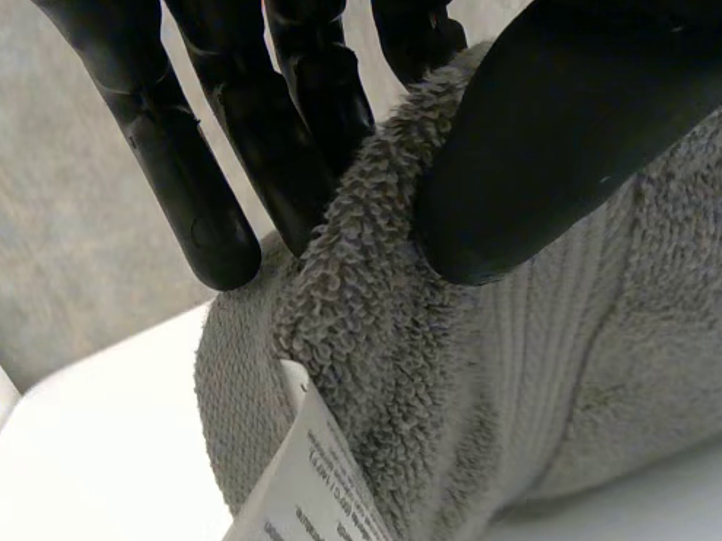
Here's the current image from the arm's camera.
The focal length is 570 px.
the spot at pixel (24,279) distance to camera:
685 mm
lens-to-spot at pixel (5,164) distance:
651 mm
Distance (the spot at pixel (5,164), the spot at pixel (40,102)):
79 mm
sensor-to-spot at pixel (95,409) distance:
576 mm
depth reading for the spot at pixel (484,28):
767 mm
